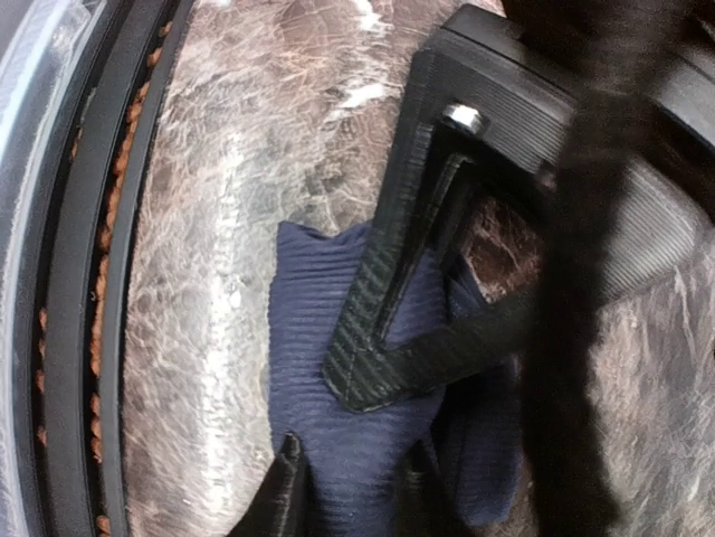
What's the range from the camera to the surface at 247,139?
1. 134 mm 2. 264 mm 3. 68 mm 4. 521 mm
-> 1.
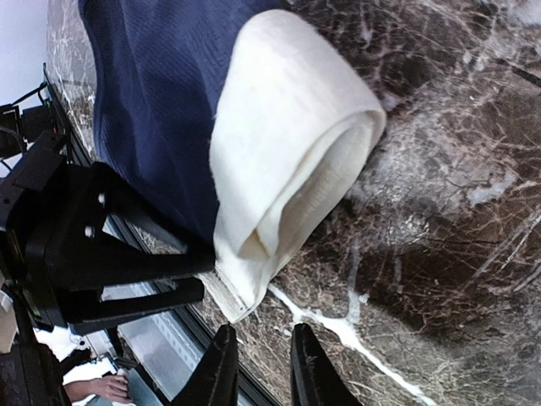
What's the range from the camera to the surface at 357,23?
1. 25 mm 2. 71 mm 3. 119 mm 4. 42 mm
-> 2.
